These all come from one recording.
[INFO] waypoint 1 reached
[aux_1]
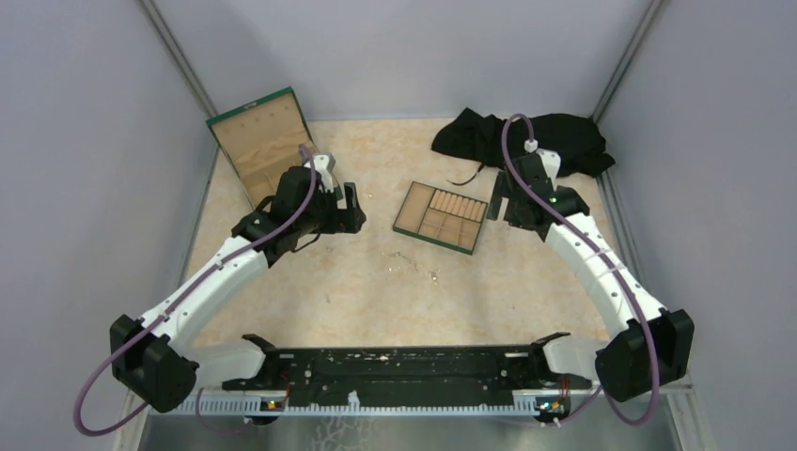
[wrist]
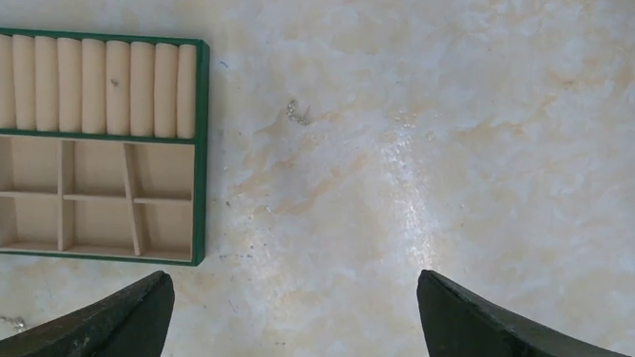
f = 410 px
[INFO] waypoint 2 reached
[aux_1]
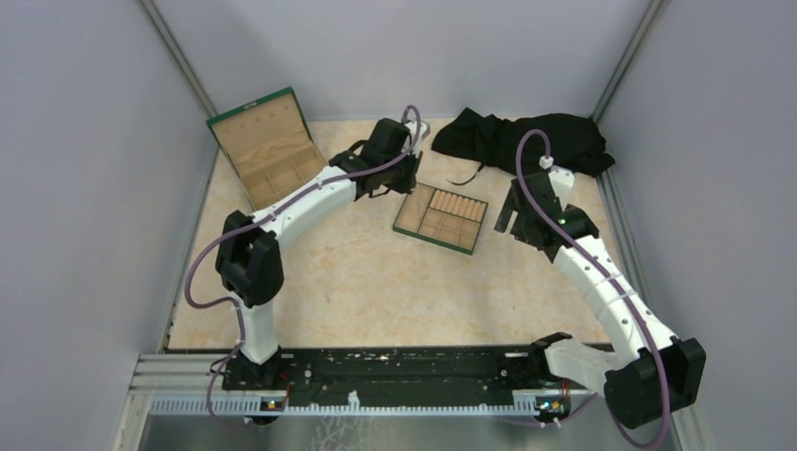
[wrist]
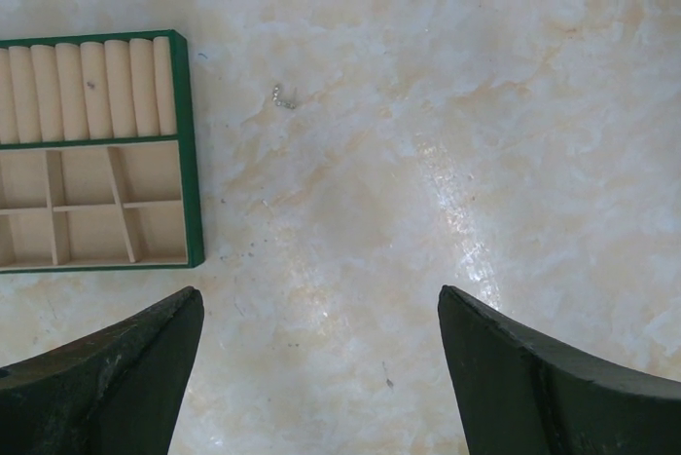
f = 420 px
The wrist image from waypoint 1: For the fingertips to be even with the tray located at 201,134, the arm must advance 14.9 cm.
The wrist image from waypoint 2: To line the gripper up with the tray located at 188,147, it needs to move 9.3 cm left.
